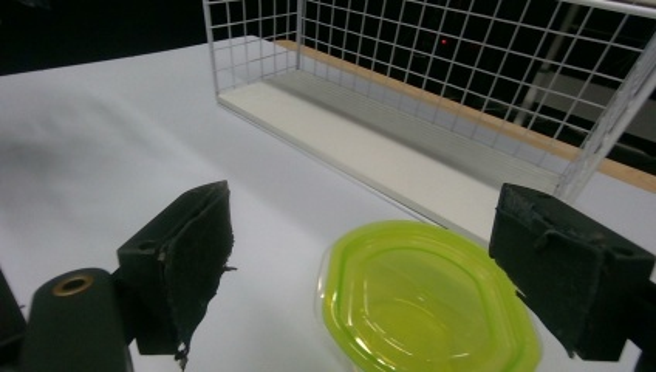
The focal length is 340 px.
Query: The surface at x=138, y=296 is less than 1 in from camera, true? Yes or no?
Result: No
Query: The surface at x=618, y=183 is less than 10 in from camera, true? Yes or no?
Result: No
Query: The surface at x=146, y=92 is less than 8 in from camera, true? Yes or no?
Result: No
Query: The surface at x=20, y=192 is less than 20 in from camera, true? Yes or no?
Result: Yes
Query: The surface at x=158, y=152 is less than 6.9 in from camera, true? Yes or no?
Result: No
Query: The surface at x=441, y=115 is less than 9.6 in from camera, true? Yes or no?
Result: No
